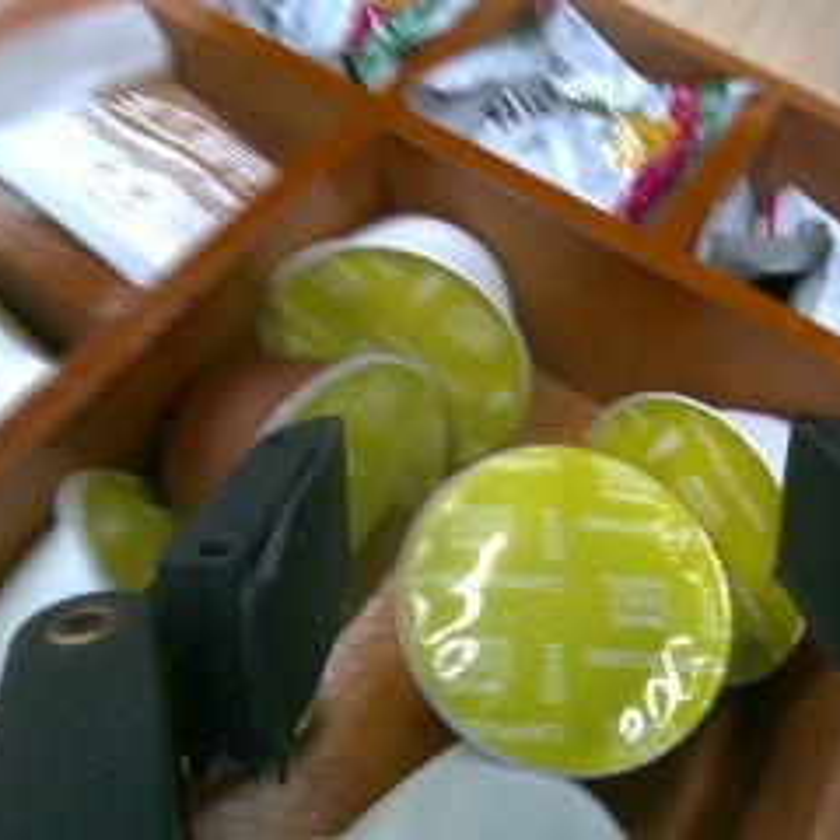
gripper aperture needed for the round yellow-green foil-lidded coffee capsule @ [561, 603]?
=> I'd estimate 51 mm.
